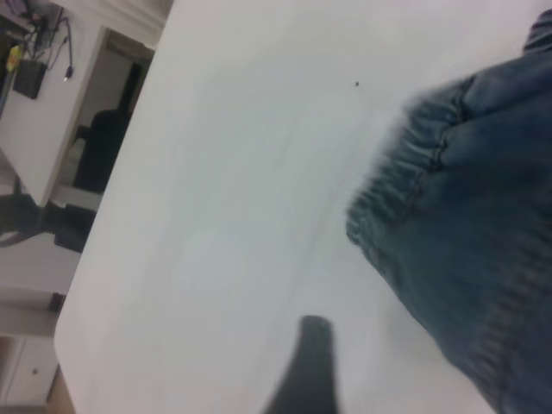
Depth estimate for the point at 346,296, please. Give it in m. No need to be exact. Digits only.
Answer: 0.32
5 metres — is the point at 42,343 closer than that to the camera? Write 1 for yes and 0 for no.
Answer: 1
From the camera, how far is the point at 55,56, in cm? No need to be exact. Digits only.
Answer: 183
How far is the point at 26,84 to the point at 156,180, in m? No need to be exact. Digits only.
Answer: 1.70
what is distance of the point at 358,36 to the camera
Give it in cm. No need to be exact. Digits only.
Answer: 36
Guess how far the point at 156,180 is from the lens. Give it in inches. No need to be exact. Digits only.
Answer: 23
